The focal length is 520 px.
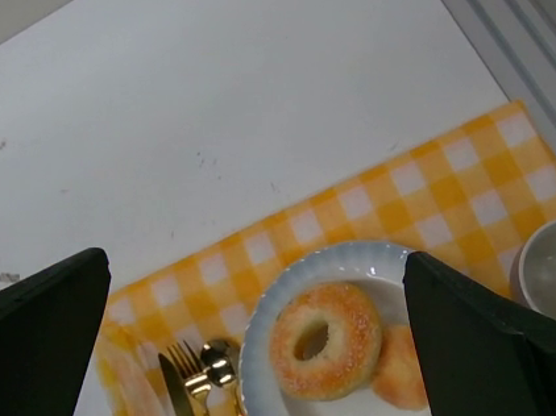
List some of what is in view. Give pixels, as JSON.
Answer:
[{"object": "ring", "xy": [328, 338]}]

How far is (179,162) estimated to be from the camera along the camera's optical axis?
1.814 ft

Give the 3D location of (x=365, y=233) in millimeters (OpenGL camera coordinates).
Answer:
(78, -23, -463)

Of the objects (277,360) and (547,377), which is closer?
(547,377)

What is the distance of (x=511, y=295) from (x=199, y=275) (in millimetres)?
271

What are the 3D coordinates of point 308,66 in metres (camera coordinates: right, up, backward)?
(0.032, 0.149, -0.540)

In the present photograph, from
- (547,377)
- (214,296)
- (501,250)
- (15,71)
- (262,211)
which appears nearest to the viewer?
(547,377)

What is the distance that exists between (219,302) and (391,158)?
210mm

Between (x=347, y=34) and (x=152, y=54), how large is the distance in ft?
0.750

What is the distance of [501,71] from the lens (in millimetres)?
488

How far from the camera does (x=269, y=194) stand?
51.5 centimetres

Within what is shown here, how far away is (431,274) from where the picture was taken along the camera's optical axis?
0.125 metres

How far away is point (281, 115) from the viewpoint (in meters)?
0.534

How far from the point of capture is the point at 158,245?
1.756 feet

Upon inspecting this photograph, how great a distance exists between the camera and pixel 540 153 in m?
0.442

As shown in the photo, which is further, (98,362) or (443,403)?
(98,362)

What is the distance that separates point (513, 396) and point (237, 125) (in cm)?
48.7

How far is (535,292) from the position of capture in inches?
16.36
